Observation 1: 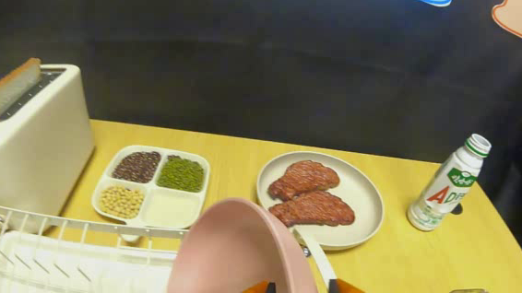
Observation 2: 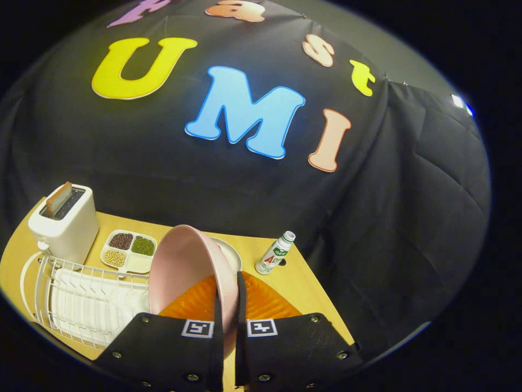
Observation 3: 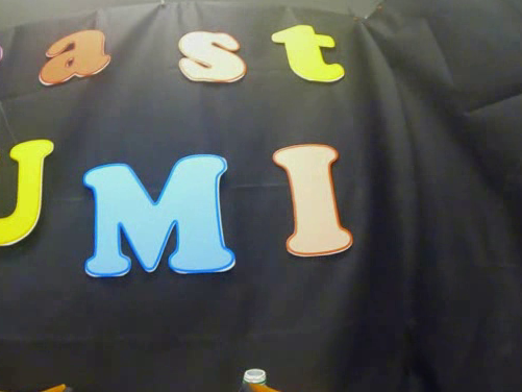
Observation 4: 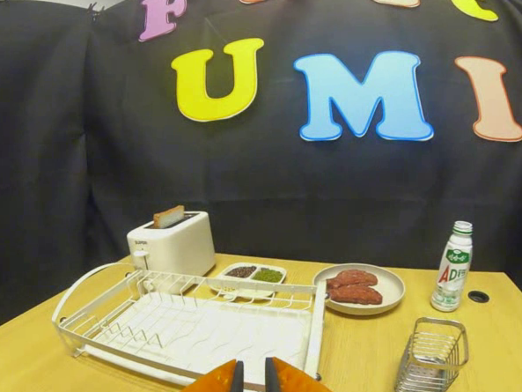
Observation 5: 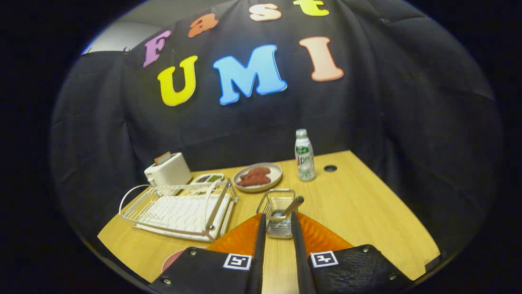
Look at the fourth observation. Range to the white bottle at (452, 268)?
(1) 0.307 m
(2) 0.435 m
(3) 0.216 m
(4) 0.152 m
(2) 0.435 m

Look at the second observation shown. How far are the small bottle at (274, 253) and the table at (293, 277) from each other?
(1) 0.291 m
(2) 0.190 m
(2) 0.190 m

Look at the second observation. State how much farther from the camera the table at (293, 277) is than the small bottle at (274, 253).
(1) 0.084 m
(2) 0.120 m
(1) 0.084 m

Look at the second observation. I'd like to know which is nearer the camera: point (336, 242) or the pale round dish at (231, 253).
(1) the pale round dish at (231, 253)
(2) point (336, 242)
(1) the pale round dish at (231, 253)

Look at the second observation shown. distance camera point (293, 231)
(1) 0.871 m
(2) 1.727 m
(1) 0.871 m

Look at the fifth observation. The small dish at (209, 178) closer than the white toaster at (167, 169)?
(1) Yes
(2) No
(2) No

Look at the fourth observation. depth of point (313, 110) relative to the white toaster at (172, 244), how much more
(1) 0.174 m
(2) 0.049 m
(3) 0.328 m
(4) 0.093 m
(1) 0.174 m

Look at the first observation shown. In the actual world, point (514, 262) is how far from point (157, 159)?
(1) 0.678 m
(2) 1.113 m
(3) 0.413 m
(1) 0.678 m

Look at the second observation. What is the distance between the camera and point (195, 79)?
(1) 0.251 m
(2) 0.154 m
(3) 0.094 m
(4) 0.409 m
(4) 0.409 m

